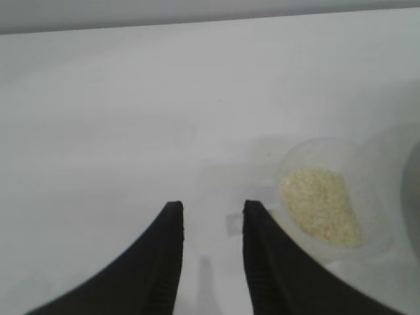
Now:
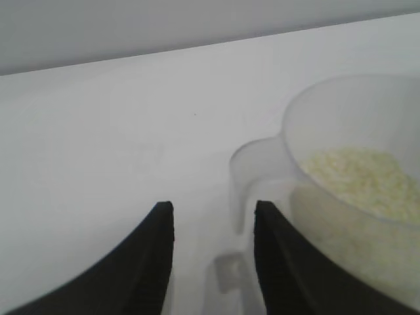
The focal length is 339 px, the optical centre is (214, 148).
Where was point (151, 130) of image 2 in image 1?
[187, 109]
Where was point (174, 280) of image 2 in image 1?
[201, 226]
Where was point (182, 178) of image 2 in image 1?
[208, 155]
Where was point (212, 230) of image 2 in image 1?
[226, 197]
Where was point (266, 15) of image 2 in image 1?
out of view
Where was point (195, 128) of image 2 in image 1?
[220, 112]
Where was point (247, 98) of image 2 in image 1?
[262, 87]
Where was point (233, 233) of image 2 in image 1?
[239, 201]
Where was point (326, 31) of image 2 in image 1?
[341, 17]
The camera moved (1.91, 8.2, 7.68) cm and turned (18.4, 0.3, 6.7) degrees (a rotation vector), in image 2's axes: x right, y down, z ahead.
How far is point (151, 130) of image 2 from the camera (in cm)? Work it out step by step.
Same point in image 1: (187, 109)
Lens distortion: small
Without the rotation = (187, 109) rotated by (-18.4, -0.3, -6.7) degrees = (187, 222)
Shift in y = 222 − 130 = 92 px
Pixels from centre = 222 − 148 = 74 px
Depth = (focal length × move down − pixels from centre × move ahead) / shift = (339 × 8.2 − 74 × 7.68) / 92 = (2779.8 − 568.32) / 92 = 2211.48 / 92 = 24.0 cm
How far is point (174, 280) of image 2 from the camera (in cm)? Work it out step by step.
Same point in image 1: (201, 226)
Lens distortion: small
Without the rotation = (201, 226) rotated by (-18.4, -0.3, -6.7) degrees = (215, 356)
Shift in y = 356 − 280 = 76 px
Pixels from centre = 356 − 148 = 208 px
Depth = (focal length × move down − pixels from centre × move ahead) / shift = (339 × 8.2 − 208 × 7.68) / 76 = (2779.8 − 1597.44) / 76 = 1182.36 / 76 = 15.6 cm
